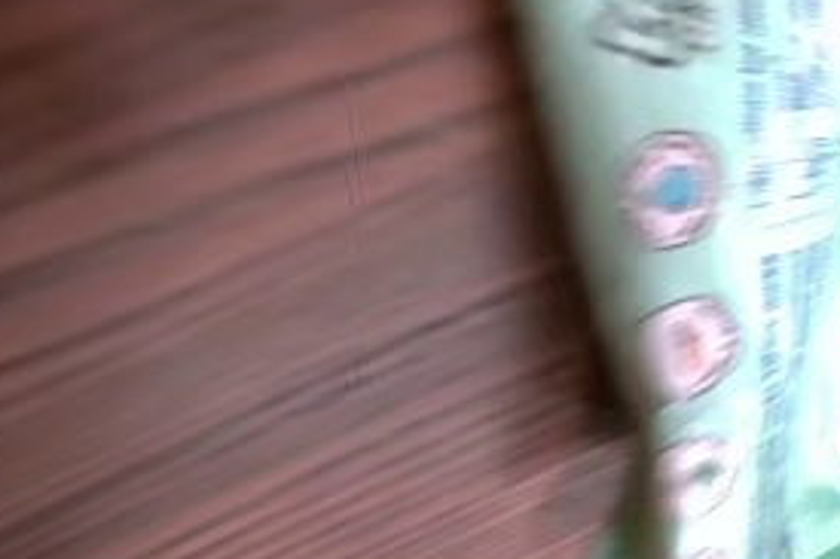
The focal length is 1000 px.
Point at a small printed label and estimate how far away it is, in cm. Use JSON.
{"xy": [673, 169], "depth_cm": 10.6}
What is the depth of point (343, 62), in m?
0.112
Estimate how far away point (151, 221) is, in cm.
11.5
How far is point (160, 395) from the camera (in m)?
0.130
